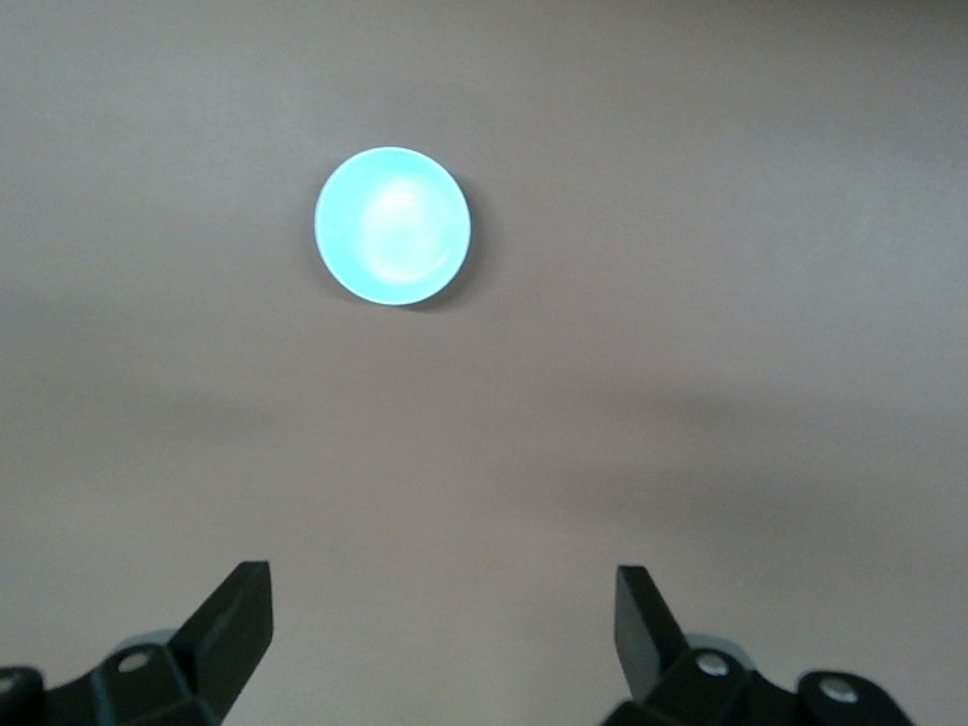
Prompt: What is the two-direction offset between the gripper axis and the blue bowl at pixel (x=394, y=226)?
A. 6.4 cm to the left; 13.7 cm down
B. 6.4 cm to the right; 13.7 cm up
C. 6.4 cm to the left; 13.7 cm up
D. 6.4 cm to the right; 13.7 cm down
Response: C

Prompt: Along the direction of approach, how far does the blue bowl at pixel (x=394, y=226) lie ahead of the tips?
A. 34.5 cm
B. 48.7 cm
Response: A

